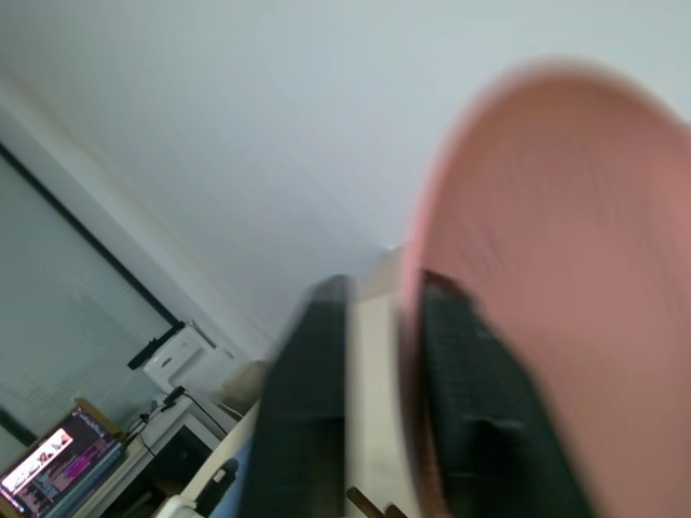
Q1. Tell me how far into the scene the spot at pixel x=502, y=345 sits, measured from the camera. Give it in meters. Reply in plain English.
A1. Maybe 0.071 metres.

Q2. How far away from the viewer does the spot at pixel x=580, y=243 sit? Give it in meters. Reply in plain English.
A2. It's roughly 0.152 metres from the lens.

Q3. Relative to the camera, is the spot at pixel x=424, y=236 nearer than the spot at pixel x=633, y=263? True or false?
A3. True

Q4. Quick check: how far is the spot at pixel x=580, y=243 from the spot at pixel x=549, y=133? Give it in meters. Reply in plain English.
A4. approx 0.041 metres

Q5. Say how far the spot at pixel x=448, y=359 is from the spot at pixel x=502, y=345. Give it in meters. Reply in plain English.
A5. I'd say 0.010 metres.

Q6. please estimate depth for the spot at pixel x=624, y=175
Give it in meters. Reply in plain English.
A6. The camera is 0.169 metres from the spot at pixel x=624, y=175.

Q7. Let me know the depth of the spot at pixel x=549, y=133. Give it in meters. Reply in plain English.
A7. Approximately 0.153 metres.

